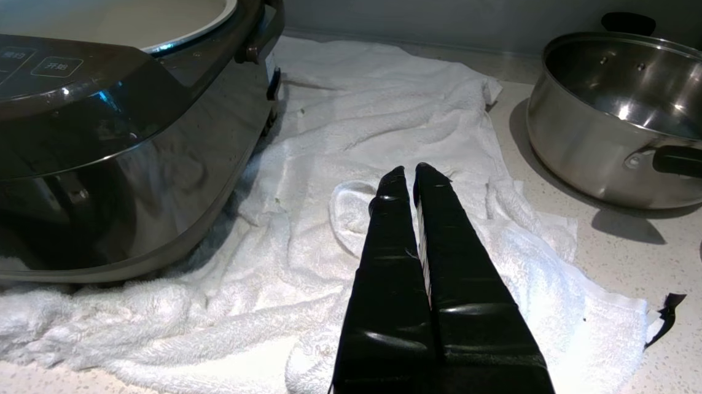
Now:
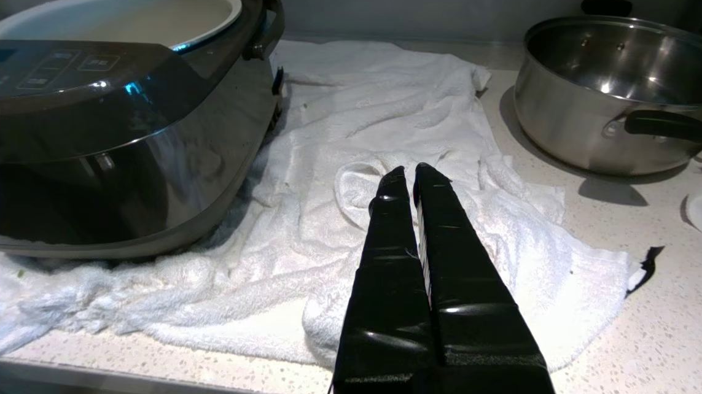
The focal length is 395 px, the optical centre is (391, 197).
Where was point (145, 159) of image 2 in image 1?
[113, 173]
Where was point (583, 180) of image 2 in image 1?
[596, 210]
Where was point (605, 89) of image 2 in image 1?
[624, 112]
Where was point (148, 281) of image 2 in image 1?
[114, 310]
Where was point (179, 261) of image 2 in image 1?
[150, 288]
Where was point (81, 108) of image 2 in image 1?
[32, 122]
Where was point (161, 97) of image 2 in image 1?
[134, 109]
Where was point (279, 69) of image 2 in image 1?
[276, 71]
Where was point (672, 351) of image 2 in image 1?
out of view
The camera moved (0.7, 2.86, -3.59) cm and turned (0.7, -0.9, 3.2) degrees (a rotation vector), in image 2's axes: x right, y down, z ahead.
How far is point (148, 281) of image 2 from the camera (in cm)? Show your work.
Same point in image 1: (114, 310)
Lens distortion: small
Corrected for the turn = (114, 310) rotated by (-0.7, 0.9, -3.2) degrees = (129, 329)
Parallax in y = 329 - 281 = 48 px
Pixels from centre = 329 - 197 = 132 px
Depth = (focal length · move down - pixels from centre · move ahead) / parallax = (395 · 2.86 - 132 · (-3.59)) / 48 = (1129.7 - (-473.88)) / 48 = 1603.58 / 48 = 33.4 cm
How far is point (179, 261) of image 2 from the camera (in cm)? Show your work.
Same point in image 1: (150, 288)
Lens distortion: small
Corrected for the turn = (150, 288) rotated by (-0.7, 0.9, -3.2) degrees = (163, 305)
Parallax in y = 305 - 261 = 44 px
Pixels from centre = 305 - 197 = 108 px
Depth = (focal length · move down - pixels from centre · move ahead) / parallax = (395 · 2.86 - 108 · (-3.59)) / 44 = (1129.7 - (-387.72)) / 44 = 1517.42 / 44 = 34.5 cm
